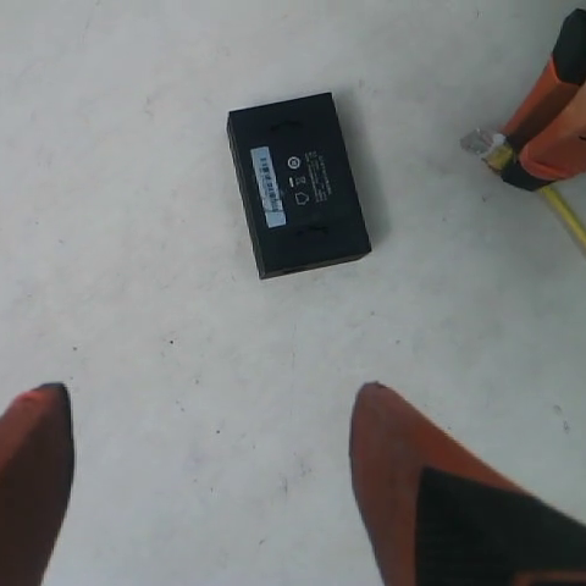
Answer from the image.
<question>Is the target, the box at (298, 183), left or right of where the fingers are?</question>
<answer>right</answer>
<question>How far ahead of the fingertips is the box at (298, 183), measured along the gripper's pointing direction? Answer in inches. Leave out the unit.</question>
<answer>7.2</answer>
